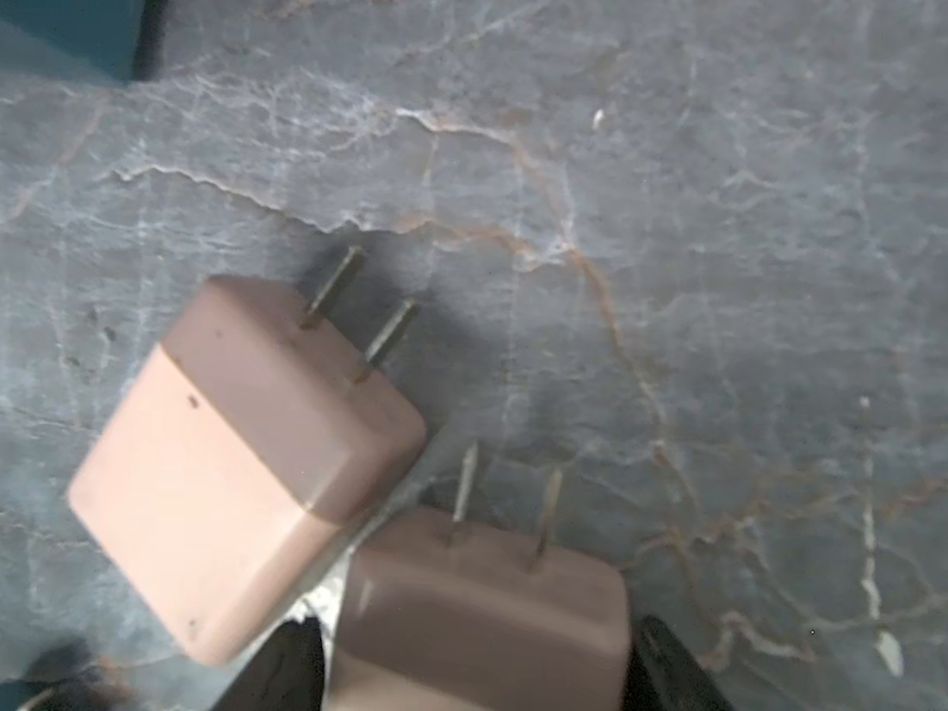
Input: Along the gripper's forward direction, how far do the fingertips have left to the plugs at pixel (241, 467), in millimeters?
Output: 6 millimeters
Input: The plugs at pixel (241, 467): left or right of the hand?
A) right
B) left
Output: B
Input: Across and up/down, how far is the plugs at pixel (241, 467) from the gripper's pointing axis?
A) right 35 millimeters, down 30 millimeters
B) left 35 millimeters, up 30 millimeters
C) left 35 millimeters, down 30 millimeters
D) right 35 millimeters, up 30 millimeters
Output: B
